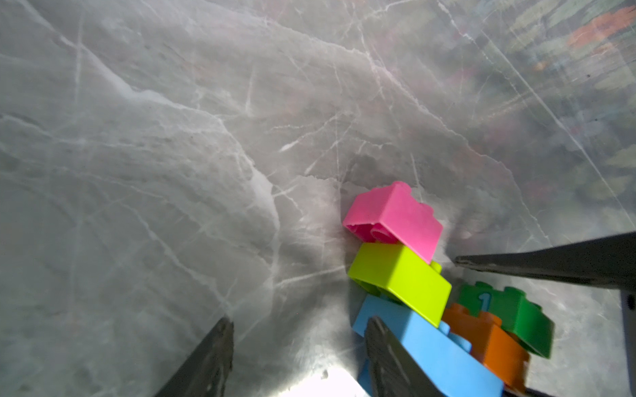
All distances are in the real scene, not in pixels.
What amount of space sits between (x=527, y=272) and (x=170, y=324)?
168mm

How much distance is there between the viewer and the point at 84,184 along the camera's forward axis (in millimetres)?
81

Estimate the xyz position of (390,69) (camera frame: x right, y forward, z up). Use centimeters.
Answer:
(4.7, 15.1, 7.9)

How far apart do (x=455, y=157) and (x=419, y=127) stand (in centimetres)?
3.6

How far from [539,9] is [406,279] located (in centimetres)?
31.9

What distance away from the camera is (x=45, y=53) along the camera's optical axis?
8.1 centimetres

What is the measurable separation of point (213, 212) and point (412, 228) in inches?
3.38

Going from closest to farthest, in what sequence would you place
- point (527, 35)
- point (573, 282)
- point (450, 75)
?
point (573, 282) → point (450, 75) → point (527, 35)

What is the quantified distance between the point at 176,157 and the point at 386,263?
99 mm

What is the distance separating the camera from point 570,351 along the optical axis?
0.610ft

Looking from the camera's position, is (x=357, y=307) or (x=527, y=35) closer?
(x=357, y=307)

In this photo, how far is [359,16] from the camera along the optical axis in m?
0.147

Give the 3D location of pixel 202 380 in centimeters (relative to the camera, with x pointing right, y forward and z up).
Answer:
(-3.3, 6.2, -4.8)

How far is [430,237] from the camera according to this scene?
10.1 centimetres

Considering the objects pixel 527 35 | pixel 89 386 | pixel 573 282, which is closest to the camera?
pixel 89 386

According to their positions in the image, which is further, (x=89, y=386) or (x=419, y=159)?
(x=419, y=159)

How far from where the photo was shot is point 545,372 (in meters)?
0.170

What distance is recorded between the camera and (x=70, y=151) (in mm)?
81

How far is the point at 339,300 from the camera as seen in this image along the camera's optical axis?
116 mm

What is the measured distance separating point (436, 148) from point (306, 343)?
13.8cm

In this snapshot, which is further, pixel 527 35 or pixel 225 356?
pixel 527 35

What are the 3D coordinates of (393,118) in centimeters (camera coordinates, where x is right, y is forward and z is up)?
(4.7, 14.7, 4.7)

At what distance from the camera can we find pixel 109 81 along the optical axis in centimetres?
8.9
